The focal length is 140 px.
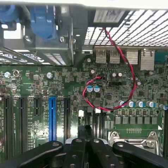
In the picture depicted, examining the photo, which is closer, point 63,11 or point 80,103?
point 63,11

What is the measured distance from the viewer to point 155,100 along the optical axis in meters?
0.203

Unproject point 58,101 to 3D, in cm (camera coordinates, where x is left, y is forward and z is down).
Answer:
(3.5, 19.5, 2.4)

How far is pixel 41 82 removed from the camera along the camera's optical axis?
19.3 cm

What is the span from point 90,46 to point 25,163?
132 millimetres

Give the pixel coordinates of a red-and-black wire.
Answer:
[134,85]

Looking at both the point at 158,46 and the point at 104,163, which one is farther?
the point at 158,46

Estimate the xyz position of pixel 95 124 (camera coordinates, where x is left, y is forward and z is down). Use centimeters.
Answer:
(-1.6, 19.7, 5.7)

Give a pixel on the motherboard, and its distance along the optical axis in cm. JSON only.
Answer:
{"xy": [72, 87], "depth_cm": 19.6}

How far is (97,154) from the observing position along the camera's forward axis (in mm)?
86

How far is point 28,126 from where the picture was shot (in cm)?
19.3

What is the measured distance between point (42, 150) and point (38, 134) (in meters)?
0.116

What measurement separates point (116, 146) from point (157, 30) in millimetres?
94

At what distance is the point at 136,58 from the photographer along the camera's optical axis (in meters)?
0.171

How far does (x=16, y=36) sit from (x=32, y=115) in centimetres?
13.5

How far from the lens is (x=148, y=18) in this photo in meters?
0.089

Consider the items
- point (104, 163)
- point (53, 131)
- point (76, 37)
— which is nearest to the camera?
point (104, 163)

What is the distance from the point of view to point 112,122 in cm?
20.0

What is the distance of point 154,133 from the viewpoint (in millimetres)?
203
